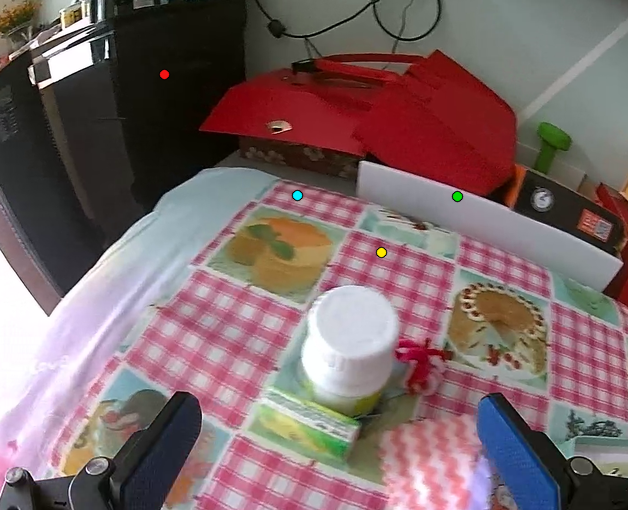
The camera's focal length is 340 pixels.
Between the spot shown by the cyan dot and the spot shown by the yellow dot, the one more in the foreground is the spot shown by the yellow dot.
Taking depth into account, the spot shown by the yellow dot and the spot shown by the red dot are 19.0 inches apart.
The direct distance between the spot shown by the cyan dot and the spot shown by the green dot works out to 8.1 inches.
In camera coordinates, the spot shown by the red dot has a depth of 19.1 inches.
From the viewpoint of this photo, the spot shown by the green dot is 15.8 inches away.
